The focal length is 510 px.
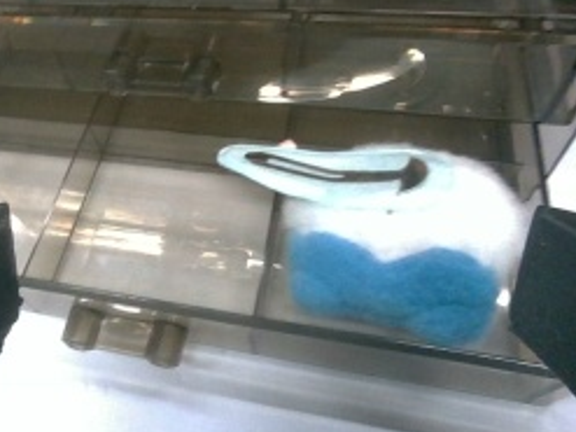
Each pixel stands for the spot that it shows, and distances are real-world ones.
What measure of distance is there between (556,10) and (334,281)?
0.083 metres

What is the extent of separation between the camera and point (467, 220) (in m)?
0.137

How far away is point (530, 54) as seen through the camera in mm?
136

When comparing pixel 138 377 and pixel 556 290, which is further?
pixel 138 377

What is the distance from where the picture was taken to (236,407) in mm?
146

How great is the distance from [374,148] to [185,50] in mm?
63

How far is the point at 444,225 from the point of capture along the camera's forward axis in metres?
0.136

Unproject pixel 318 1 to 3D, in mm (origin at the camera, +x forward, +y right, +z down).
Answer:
(128, 7, -54)

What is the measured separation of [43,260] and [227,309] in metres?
0.068

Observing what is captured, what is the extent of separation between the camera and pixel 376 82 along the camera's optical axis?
5.81 inches

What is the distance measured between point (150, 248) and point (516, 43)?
123mm

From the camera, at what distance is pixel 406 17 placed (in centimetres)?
13.0

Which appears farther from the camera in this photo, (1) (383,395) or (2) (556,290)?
(1) (383,395)

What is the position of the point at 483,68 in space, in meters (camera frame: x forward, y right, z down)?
(0.141, 0.051, -0.039)

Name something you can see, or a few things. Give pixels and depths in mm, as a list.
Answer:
- pulled-out bottom drawer (103, 227): 176 mm

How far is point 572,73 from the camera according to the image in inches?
5.50

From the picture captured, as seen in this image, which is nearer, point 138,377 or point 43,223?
point 138,377

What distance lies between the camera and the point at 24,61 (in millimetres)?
154
